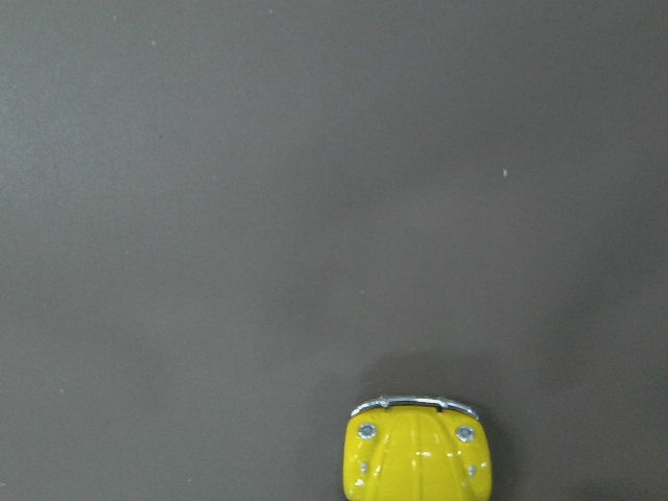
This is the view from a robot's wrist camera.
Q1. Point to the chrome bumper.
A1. (x=415, y=401)

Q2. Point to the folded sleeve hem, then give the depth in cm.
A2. No folded sleeve hem in view.

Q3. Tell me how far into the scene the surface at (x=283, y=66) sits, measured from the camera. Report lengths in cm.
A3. Approximately 17.6 centimeters.

